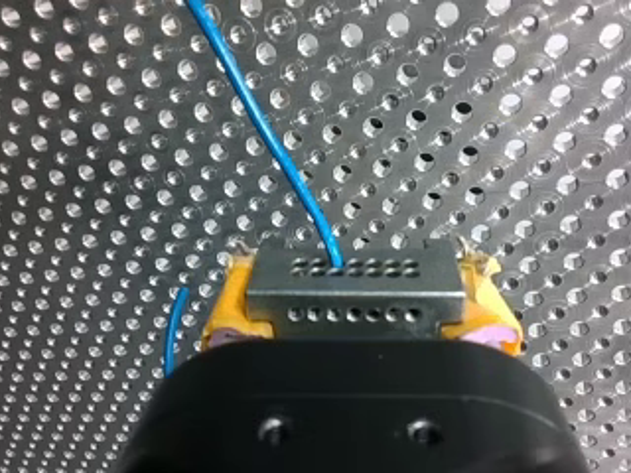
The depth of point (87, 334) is 15.4 in.
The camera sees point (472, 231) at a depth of 11.1 in.
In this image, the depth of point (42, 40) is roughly 11.7 in.
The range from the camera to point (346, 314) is 4.6 in.
